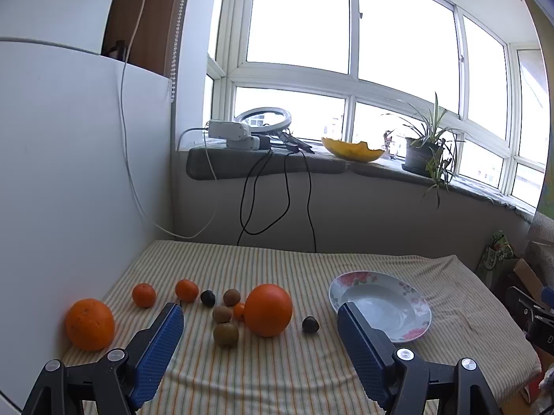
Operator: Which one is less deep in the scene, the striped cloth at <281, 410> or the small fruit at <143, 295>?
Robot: striped cloth
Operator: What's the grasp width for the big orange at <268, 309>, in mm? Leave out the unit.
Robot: 62
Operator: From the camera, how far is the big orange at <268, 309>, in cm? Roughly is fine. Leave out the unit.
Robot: 29
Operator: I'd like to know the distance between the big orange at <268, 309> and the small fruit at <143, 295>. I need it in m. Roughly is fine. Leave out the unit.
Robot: 0.19
